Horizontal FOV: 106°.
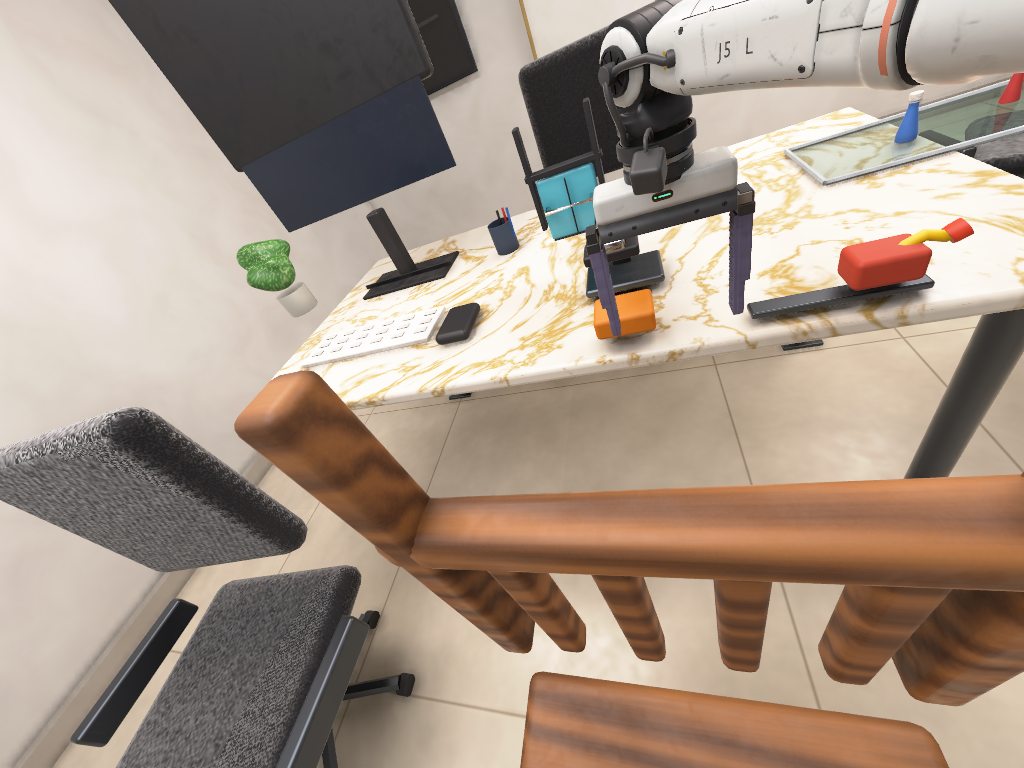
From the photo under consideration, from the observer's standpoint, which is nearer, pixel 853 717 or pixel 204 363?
pixel 853 717

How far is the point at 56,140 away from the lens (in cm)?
161.2

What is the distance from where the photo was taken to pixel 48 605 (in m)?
1.415

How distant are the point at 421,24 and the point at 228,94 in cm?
209.2

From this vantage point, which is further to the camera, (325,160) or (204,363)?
(204,363)

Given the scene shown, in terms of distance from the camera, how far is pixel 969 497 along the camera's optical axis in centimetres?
19.7

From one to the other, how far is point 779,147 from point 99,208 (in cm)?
265.3

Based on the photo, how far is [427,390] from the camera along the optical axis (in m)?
0.825

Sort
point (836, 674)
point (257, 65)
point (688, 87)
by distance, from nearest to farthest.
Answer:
point (688, 87), point (836, 674), point (257, 65)

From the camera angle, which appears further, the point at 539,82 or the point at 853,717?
the point at 539,82

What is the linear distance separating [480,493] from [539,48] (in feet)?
9.037

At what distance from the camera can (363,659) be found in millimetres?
1225

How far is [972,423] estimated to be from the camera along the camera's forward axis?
71.3cm

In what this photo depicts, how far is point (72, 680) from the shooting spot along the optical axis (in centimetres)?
144.3

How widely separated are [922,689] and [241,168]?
5.674 feet

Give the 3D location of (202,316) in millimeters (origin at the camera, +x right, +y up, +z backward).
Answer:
(-1637, 357, -2037)

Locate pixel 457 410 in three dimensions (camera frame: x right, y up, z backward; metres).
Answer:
(-0.280, -0.136, -1.976)

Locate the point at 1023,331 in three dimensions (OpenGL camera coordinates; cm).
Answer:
(77.3, 7.9, -58.2)

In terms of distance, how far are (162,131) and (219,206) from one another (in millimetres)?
382

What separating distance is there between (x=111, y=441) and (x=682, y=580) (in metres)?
1.279

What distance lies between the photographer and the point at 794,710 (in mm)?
472

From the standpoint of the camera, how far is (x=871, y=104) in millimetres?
2427

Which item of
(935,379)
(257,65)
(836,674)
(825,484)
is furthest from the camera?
(935,379)
